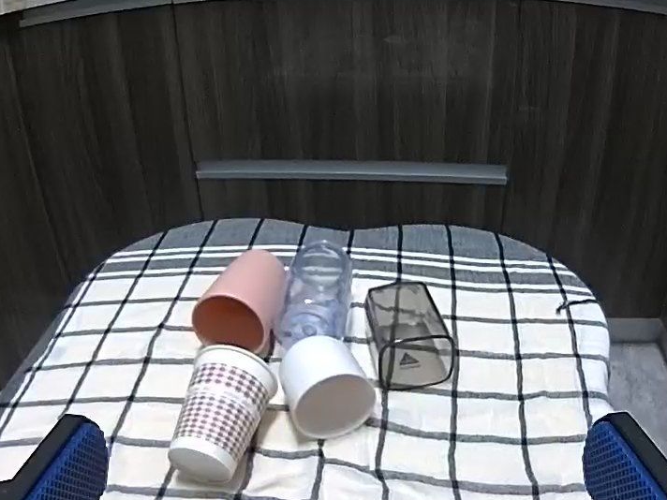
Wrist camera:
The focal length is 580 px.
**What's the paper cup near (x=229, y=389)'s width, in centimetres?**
Approximately 5.8 cm.

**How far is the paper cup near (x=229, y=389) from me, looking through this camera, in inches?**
Approximately 16.7 in.

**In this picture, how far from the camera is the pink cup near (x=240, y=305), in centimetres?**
Approximately 55.9 cm.

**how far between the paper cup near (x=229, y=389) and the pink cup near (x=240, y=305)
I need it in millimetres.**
Approximately 147 mm.

